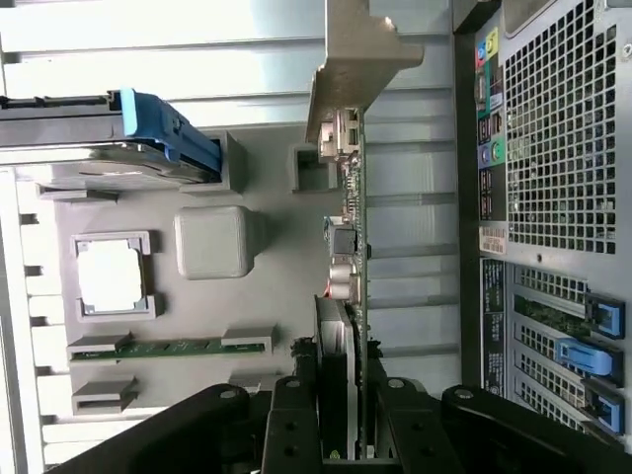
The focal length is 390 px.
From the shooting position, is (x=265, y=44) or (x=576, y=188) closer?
(x=576, y=188)

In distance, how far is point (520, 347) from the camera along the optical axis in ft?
0.884

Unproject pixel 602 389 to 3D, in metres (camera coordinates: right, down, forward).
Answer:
(0.126, 0.065, 0.168)

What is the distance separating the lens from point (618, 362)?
0.520 ft

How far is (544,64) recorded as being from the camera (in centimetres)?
19.9

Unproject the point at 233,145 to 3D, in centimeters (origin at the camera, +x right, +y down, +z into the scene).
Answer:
(-5.5, -6.5, 26.3)

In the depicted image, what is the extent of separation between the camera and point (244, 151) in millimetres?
289

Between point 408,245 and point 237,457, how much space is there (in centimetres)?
22.8

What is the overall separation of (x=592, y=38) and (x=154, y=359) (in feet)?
0.999

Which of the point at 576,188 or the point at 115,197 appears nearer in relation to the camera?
the point at 576,188

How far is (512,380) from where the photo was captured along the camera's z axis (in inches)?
11.09

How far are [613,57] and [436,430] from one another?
165 mm

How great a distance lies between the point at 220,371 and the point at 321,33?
26.7 cm

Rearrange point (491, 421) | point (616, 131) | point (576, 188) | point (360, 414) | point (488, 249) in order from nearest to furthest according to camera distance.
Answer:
1. point (491, 421)
2. point (360, 414)
3. point (616, 131)
4. point (576, 188)
5. point (488, 249)

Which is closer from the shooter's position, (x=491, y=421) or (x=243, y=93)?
(x=491, y=421)

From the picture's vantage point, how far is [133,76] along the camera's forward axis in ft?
0.952

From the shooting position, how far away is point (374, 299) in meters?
0.303

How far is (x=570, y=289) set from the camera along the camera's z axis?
19.2 cm

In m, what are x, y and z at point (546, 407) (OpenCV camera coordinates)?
(0.140, 0.100, 0.233)

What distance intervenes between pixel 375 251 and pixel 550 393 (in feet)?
0.472

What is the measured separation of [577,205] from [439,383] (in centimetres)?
18.2

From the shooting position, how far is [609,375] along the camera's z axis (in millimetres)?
164

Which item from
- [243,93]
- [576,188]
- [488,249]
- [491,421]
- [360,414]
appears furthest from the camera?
[243,93]
